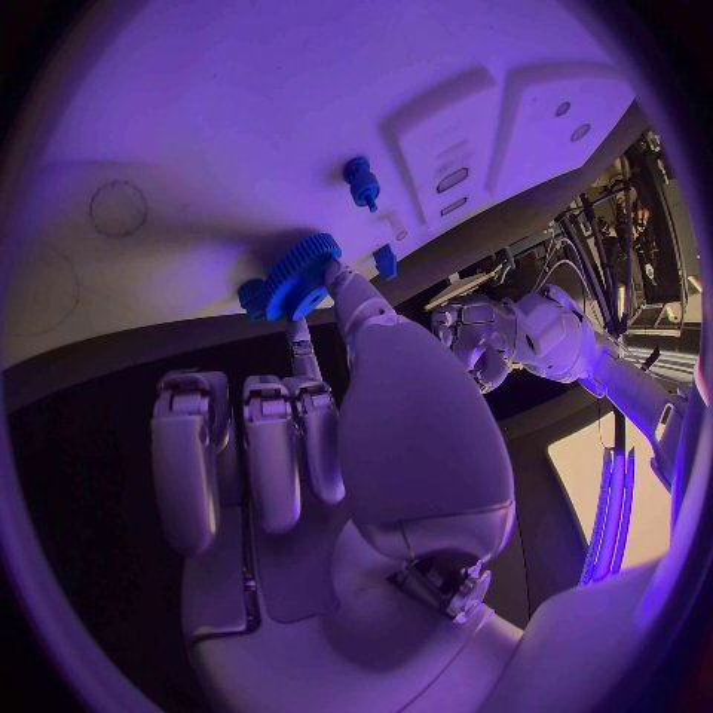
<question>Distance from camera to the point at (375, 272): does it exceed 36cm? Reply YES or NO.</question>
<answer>NO</answer>
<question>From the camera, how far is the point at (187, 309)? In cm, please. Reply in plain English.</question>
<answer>By my estimate, the point at (187, 309) is 11.3cm from the camera.</answer>
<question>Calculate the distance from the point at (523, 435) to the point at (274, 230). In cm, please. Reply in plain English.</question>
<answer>The vector from the point at (523, 435) to the point at (274, 230) has a length of 295.2cm.</answer>
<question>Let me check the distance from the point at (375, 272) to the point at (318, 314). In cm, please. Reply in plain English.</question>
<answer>Measured in 3D, the distance from the point at (375, 272) to the point at (318, 314) is 12.4cm.</answer>
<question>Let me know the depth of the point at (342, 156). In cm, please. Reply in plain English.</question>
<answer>The estimated depth of the point at (342, 156) from the camera is 7.3cm.</answer>
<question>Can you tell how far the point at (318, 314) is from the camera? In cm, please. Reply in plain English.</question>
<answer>Measured from the camera, the point at (318, 314) is 32.9cm away.</answer>
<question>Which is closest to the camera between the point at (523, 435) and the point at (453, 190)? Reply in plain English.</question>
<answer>Between the point at (523, 435) and the point at (453, 190), the one more in the foreground is the point at (453, 190).</answer>
